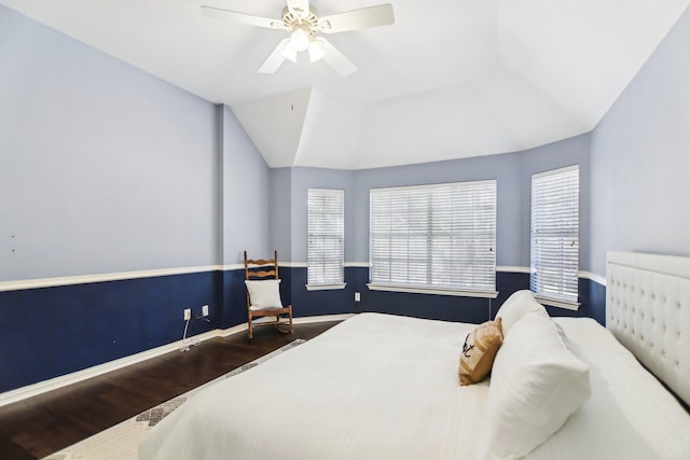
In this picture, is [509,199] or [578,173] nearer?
[578,173]

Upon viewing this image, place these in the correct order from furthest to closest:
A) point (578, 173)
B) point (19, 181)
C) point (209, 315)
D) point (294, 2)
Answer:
point (209, 315) > point (578, 173) > point (19, 181) > point (294, 2)

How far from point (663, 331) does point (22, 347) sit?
4.09 m

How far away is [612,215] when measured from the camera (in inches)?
95.0

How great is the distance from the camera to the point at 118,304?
2984 mm

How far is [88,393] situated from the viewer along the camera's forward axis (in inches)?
98.0

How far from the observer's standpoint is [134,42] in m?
2.73

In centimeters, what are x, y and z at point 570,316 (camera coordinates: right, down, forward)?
(236, 90, 325)

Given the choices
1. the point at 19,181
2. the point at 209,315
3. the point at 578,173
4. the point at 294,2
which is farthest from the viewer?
the point at 209,315

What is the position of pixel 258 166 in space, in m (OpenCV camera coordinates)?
(-1.25, -0.91, 4.46)

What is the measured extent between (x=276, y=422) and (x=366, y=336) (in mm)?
1033

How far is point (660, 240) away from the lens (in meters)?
1.69

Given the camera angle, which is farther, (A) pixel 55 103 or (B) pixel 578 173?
(B) pixel 578 173

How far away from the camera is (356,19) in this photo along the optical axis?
201 centimetres

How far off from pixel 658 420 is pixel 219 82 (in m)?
4.03

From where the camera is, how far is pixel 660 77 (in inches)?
65.2

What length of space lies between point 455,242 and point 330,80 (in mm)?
2605

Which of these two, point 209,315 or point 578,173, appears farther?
point 209,315

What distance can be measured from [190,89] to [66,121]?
4.24 feet

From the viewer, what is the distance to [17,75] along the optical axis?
2381 millimetres

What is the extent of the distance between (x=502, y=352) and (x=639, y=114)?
69.3 inches

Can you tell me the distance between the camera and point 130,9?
2.36 m

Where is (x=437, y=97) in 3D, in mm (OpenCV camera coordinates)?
(1094, -1573, 3688)
